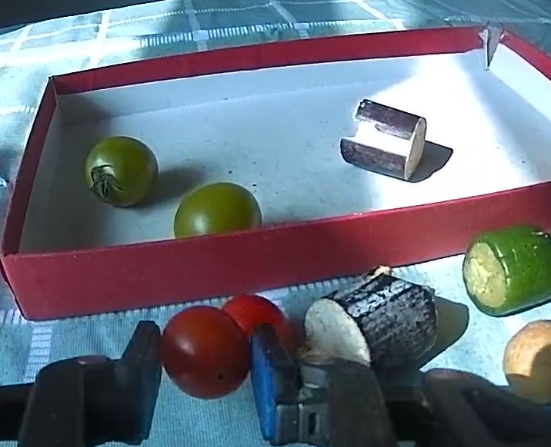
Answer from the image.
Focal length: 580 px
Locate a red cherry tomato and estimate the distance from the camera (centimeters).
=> column 204, row 351, 12.7 cm
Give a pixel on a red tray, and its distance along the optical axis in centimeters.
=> column 302, row 255, 21.7 cm
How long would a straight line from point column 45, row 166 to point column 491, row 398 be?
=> 25.9 cm
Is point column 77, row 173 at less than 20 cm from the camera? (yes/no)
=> no
